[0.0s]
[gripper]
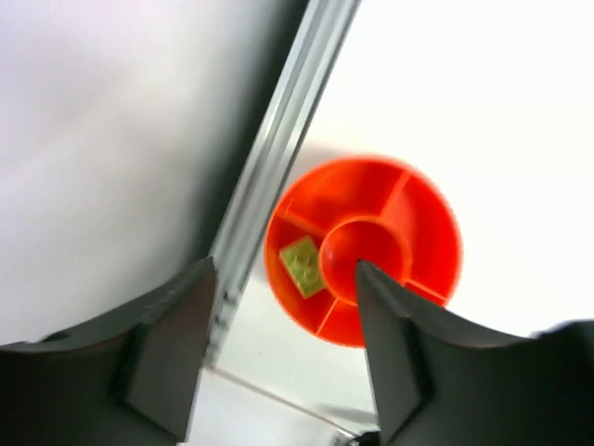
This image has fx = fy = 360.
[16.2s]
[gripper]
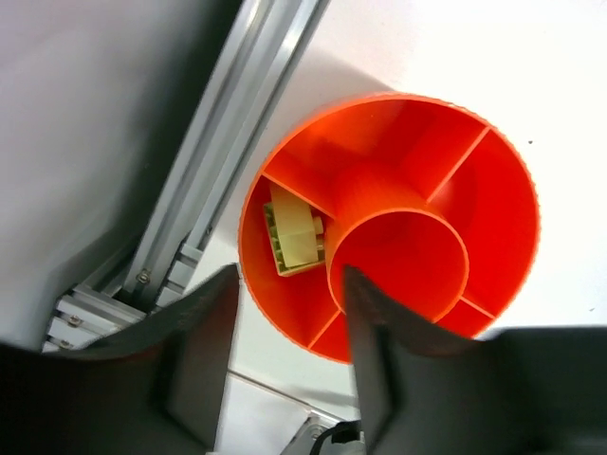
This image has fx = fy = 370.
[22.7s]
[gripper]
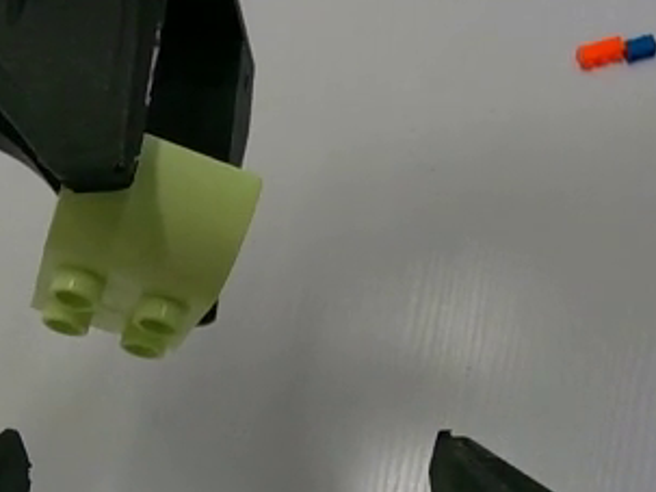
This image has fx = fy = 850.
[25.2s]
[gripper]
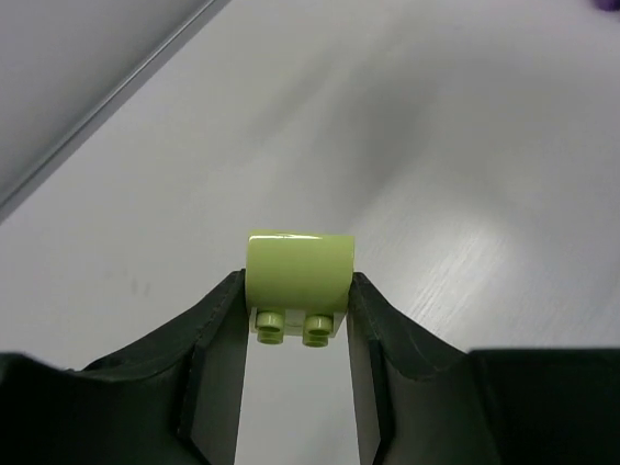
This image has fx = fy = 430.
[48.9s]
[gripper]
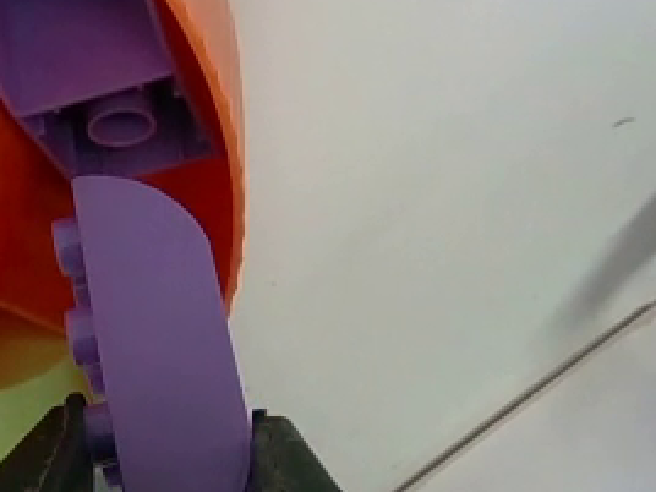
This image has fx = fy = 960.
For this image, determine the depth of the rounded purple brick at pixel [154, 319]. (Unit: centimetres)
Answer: roughly 13.8 cm
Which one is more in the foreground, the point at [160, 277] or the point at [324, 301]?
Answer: the point at [160, 277]
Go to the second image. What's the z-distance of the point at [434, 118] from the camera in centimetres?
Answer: roughly 20.8 cm
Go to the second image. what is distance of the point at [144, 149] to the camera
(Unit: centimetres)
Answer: roughly 37.2 cm
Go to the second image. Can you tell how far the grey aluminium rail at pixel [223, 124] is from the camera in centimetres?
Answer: roughly 29.7 cm
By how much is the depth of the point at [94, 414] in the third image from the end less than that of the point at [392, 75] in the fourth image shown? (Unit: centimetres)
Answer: 10.1 cm
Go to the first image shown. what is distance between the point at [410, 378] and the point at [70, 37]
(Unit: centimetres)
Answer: roughly 20.6 cm
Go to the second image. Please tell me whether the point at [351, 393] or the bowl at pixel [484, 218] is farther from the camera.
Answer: the point at [351, 393]
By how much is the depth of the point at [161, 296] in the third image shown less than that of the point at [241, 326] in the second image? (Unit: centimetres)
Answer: 16.6 cm
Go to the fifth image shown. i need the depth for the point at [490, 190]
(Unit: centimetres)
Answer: roughly 27.2 cm
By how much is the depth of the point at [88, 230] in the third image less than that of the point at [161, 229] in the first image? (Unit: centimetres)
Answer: 24.3 cm
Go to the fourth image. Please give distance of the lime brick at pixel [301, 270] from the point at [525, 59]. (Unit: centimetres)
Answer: roughly 48.6 cm
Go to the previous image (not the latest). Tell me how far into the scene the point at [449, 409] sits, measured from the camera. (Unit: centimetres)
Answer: roughly 4.0 cm
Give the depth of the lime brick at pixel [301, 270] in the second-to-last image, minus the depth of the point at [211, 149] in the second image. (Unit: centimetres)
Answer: -17.1 cm
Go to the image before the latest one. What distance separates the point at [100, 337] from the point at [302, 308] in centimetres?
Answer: roughly 40.9 cm
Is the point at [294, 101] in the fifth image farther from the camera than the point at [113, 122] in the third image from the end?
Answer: yes
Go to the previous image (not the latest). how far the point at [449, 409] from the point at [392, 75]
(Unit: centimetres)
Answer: roughly 52.8 cm
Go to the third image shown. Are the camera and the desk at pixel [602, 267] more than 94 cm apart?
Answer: no
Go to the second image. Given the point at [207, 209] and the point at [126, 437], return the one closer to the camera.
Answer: the point at [126, 437]
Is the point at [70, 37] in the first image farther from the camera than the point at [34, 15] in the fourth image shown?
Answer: no
